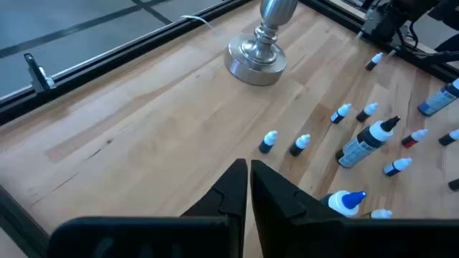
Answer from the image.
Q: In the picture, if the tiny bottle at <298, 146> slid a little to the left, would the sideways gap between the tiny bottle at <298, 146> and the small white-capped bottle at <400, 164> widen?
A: yes
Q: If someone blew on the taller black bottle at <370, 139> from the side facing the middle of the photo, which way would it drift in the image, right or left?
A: right
